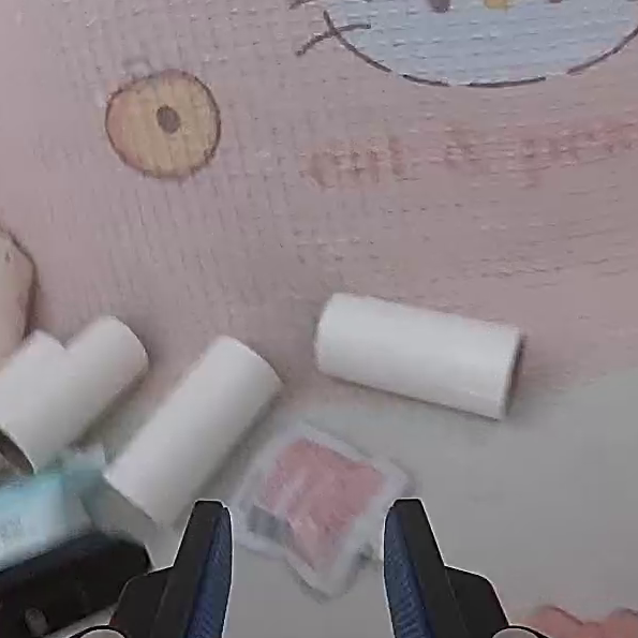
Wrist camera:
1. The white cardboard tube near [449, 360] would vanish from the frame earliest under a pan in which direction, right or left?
Left.
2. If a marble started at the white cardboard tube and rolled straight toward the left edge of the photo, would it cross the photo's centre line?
Yes.
